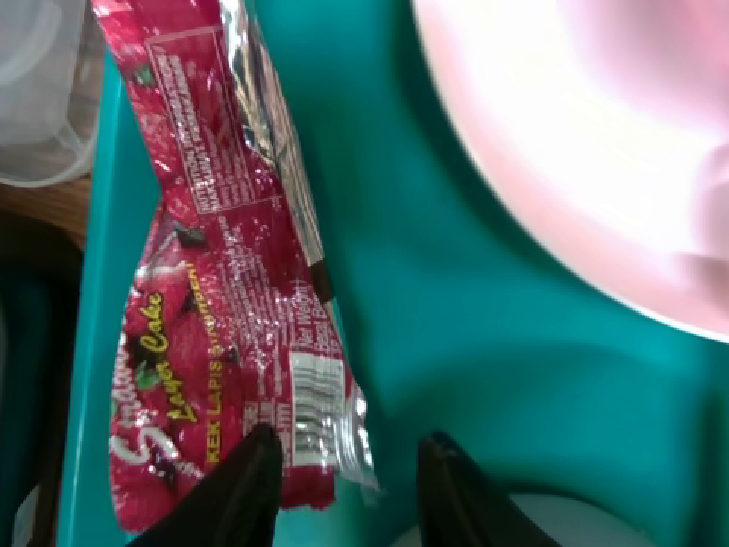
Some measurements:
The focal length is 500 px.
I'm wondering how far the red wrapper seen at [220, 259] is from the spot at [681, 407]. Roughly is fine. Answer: 13 cm
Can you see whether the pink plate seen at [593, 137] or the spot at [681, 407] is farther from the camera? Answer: the spot at [681, 407]
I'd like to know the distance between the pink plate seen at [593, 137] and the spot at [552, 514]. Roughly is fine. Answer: 11 cm
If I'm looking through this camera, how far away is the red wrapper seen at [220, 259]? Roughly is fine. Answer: 12 cm
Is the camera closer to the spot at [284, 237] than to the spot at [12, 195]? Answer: yep
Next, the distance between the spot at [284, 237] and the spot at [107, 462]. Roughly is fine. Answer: 9 cm
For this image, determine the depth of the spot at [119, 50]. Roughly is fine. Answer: 9 cm
